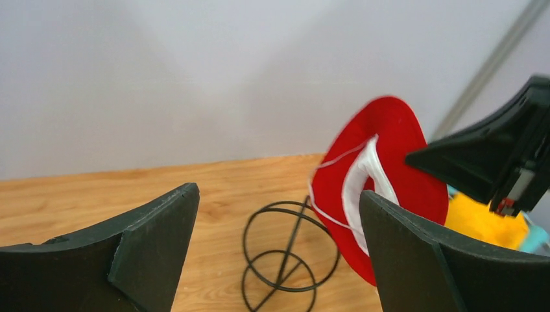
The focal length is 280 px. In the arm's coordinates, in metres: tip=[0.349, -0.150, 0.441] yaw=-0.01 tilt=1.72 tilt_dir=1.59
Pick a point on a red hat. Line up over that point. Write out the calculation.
Red hat: pixel (381, 136)
Where the gripper would land: below the picture
Offset right in the picture ≈ 0.127 m
Offset up in the picture ≈ 0.164 m
Picture right, in the arm's axes = (cos(yaw), sin(yaw)) = (cos(-0.01), sin(-0.01)) = (1.000, -0.010)
Picture up, in the arm's axes = (-sin(yaw), cos(yaw)) = (0.010, 1.000)
Move = offset right × picture right + offset up × picture up = 0.127 × (1.000, -0.010) + 0.164 × (0.010, 1.000) = (0.129, 0.163) m
New position = tip + move = (0.349, -0.150) + (0.129, 0.163) = (0.478, 0.013) m
Length of the move = √(0.129² + 0.163²) = 0.208 m
Lined up already (within 0.02 m)? 0.208 ≥ 0.02, so no
